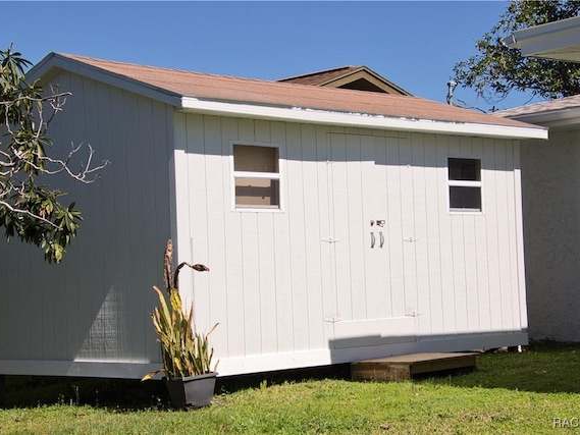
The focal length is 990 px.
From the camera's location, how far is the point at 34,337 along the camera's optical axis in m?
9.97

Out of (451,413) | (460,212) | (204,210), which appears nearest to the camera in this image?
(451,413)

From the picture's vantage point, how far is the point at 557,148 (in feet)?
41.3

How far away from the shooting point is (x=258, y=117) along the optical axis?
920 centimetres

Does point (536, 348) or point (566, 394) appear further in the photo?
point (536, 348)

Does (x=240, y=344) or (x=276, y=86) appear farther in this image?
(x=276, y=86)

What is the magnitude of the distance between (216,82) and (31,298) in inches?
115

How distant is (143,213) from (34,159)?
1068 millimetres

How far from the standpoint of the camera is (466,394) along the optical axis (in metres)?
8.17

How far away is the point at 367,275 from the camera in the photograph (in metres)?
10.1

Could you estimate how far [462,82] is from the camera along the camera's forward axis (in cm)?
2781

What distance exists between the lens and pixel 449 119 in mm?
10713

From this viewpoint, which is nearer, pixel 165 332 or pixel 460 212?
pixel 165 332

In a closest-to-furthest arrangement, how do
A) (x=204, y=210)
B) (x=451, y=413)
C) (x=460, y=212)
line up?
(x=451, y=413), (x=204, y=210), (x=460, y=212)

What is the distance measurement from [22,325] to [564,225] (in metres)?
6.70

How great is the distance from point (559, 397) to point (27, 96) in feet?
17.0

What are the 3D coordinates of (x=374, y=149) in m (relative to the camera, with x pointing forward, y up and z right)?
(10.23, 0.71, 0.88)

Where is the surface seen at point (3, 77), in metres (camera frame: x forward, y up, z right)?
(8.52, 1.20, -2.46)

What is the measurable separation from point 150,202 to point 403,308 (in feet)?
9.96

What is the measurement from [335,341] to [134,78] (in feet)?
10.5

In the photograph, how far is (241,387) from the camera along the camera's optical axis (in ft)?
30.8

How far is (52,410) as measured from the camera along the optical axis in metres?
9.15

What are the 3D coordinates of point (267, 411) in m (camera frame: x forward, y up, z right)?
(7.85, -1.54, -0.18)
